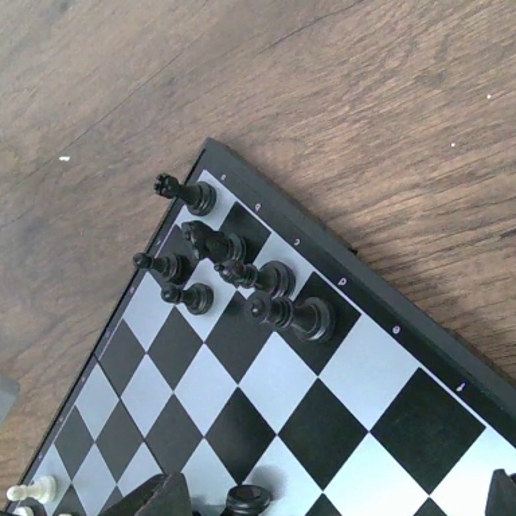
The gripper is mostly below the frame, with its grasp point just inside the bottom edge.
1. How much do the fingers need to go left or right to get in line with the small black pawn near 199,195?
0.068 metres to the left, roughly.
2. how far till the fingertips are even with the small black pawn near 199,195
0.186 metres ahead.
